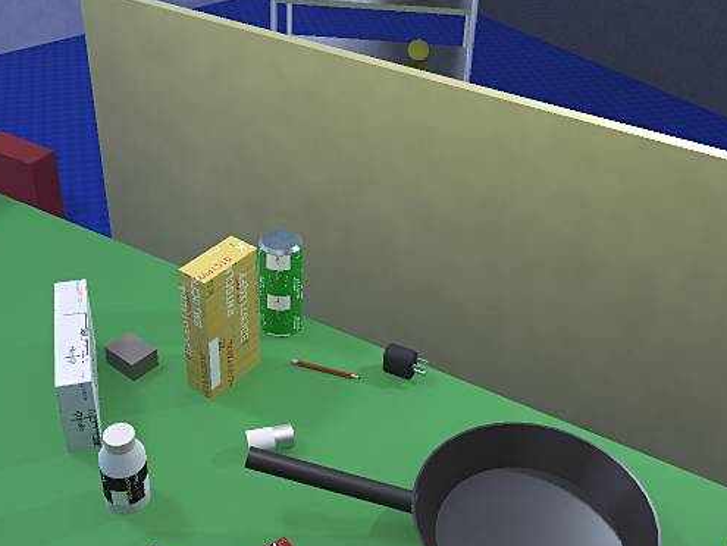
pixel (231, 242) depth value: 1.046 m
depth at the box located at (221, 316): 1.035 m
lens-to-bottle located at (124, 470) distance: 0.916 m
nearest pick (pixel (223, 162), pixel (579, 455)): Pixel (579, 455)
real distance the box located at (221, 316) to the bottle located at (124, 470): 0.201 m
